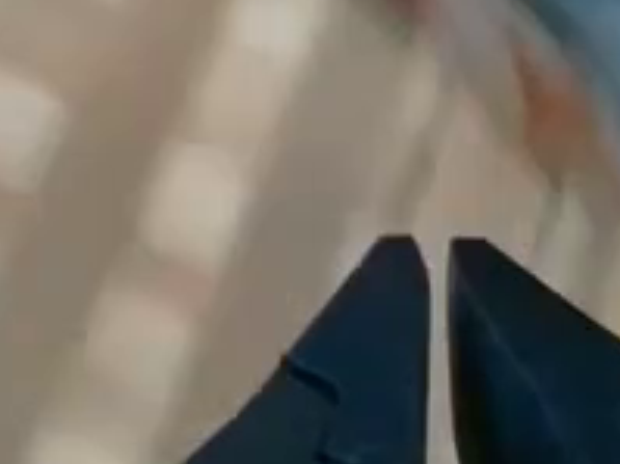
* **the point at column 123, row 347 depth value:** 29.2 centimeters.
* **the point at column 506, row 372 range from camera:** 8.0 centimeters.
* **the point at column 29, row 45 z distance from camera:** 28.9 centimeters.
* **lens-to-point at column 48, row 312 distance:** 28.6 centimeters.
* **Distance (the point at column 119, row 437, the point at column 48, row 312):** 4.0 centimeters.
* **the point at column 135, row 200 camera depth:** 29.5 centimeters.
